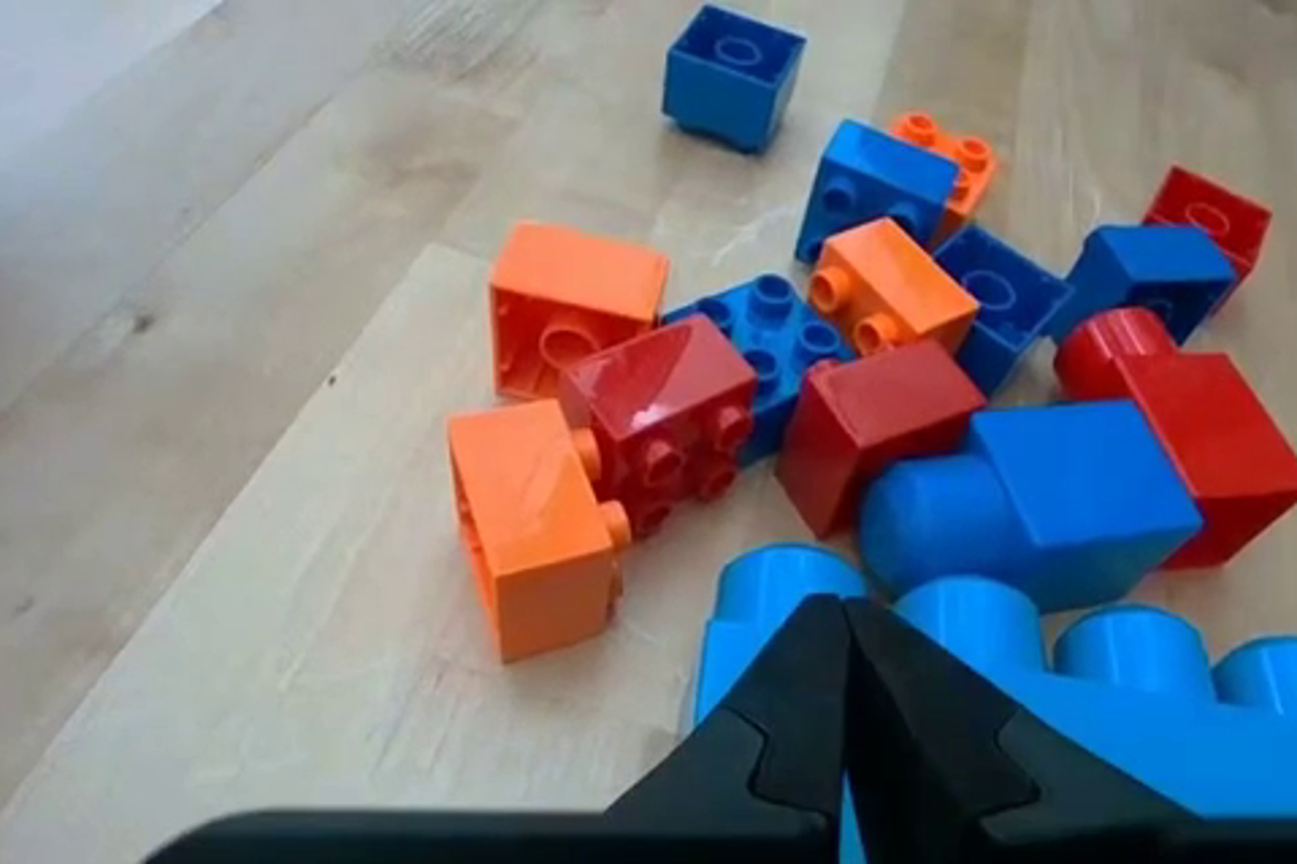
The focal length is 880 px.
What sign is the long blue brick at pixel column 1106, row 716's horizontal offset from centre if leftward counts as positive, negative or positive?
Options: positive | negative

negative

For a grab at the centre of this view, which way should the robot correct to get the long blue brick at pixel column 1106, row 716, left or right?
Options: left | right

right

